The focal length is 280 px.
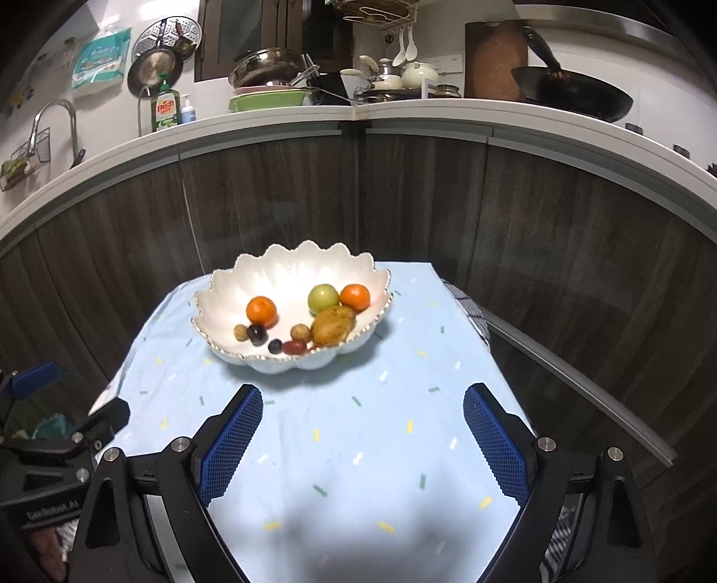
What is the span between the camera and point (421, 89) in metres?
0.766

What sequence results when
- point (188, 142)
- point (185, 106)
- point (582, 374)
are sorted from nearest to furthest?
1. point (582, 374)
2. point (188, 142)
3. point (185, 106)

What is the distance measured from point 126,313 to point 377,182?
69.8 cm

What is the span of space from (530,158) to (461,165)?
0.137 m

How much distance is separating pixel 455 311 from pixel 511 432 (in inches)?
14.00

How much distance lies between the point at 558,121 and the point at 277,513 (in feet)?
1.805

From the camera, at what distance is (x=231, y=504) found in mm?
187

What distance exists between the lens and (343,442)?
254mm

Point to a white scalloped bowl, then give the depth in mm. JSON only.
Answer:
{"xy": [287, 274], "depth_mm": 473}

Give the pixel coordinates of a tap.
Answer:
(75, 132)

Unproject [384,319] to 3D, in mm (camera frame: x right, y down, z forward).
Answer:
(33, 16, 412)

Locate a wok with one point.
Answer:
[578, 97]

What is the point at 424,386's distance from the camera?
0.309m

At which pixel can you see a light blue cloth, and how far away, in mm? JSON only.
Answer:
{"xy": [359, 431], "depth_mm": 265}

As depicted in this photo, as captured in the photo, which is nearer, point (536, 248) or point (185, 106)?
point (536, 248)

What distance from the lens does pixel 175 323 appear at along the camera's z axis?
0.398 m

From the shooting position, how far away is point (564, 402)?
0.393 m

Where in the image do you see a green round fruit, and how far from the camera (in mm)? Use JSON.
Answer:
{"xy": [323, 298], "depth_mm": 388}

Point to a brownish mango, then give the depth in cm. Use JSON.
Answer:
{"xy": [333, 324], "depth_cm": 34.4}

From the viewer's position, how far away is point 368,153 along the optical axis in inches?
24.24

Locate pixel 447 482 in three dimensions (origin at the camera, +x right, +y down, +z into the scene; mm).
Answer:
(79, 161, 211)

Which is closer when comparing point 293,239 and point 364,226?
point 293,239

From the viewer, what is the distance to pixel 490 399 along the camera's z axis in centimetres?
9.3
